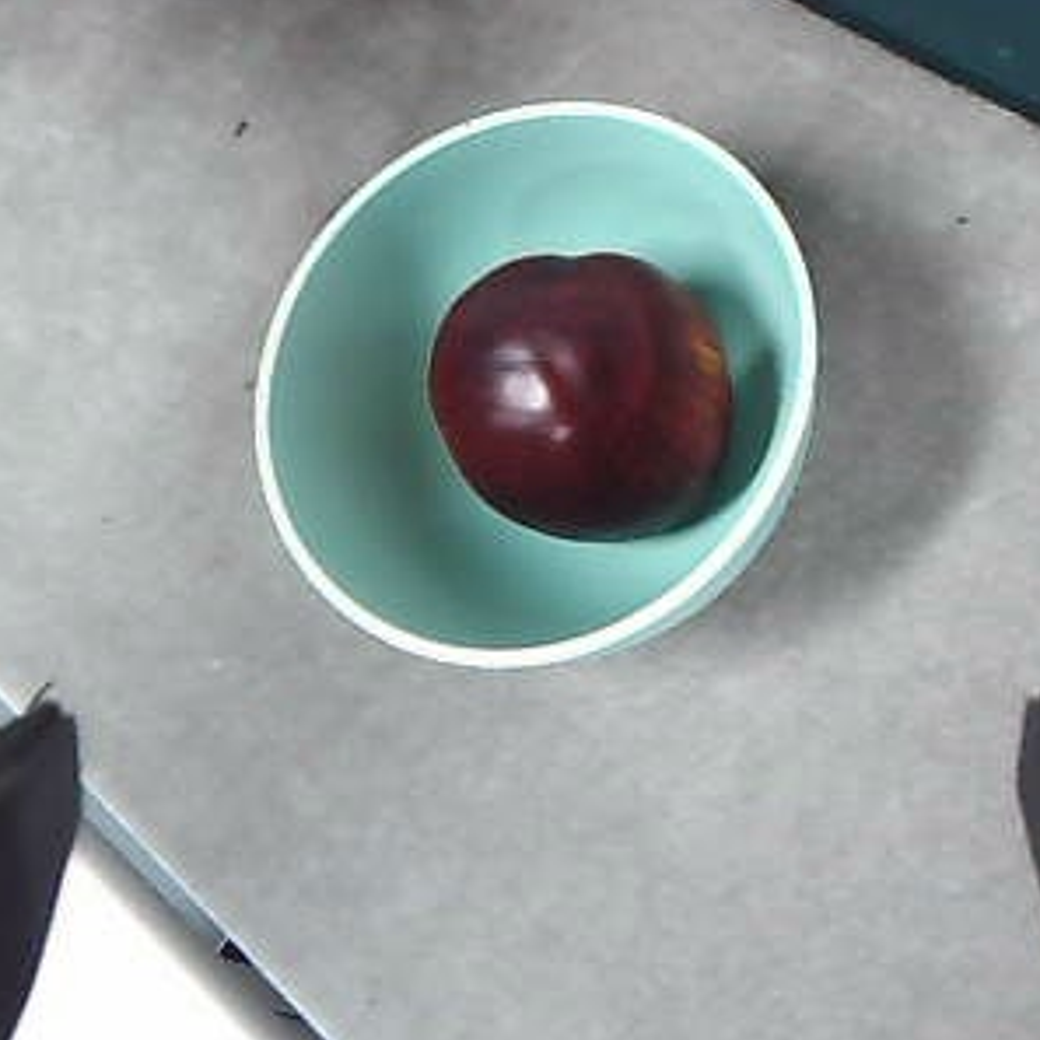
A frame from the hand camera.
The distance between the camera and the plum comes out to 304 mm.
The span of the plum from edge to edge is 63 mm.
